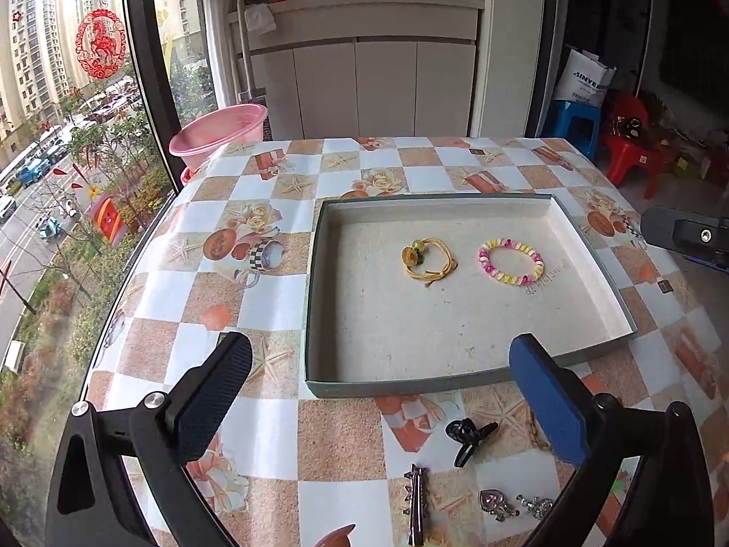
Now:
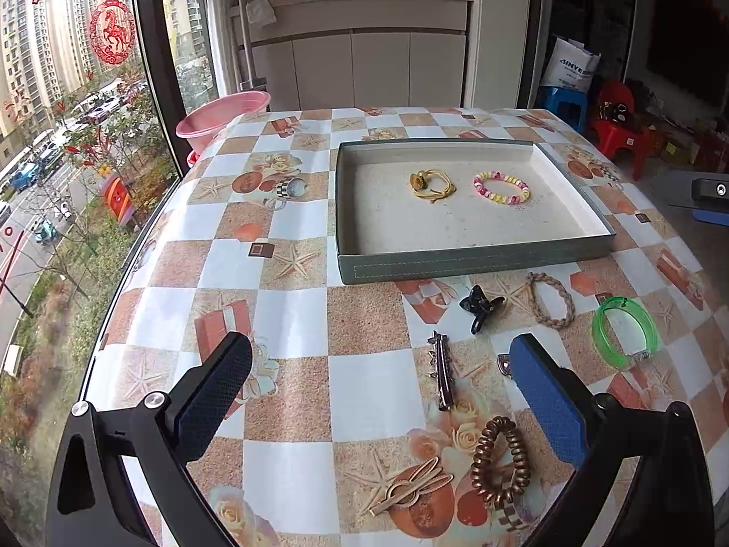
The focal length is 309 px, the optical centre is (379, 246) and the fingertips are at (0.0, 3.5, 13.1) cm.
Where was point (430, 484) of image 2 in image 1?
out of view
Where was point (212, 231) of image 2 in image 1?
[179, 311]
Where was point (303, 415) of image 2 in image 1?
[273, 534]
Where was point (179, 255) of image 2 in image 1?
[146, 338]
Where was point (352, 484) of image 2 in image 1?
out of view
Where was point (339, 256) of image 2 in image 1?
[307, 378]
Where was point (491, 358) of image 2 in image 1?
[473, 490]
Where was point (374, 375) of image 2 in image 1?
[345, 504]
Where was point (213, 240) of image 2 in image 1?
[180, 323]
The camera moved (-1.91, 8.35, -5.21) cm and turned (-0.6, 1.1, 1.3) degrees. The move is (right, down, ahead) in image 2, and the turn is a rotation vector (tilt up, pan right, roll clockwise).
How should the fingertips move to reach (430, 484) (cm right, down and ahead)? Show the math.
Match in image 1: out of view, so can't triangulate
Depth by eye ≈ 15.0 cm
Right of the camera ≈ 3.2 cm
Down from the camera ≈ 15.0 cm
From the fingertips = (right, down, depth) - fingertips = (3.2, 15.0, 15.0) - (0.0, 3.5, 13.1) = (3.2, 11.5, 1.9) cm
If I closed now, would that point be between the fingertips? no
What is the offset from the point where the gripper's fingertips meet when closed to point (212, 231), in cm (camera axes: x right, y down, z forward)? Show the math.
Match in image 1: (179, 311)
Lens distortion: too large to triangulate
Depth by eye ≈ 30.9 cm
Right of the camera ≈ -18.6 cm
Down from the camera ≈ -1.6 cm
From the fingertips = (right, down, depth) - fingertips = (-18.6, -1.6, 30.9) - (0.0, 3.5, 13.1) = (-18.6, -5.1, 17.8) cm
If I closed now, would that point be between the fingertips? no
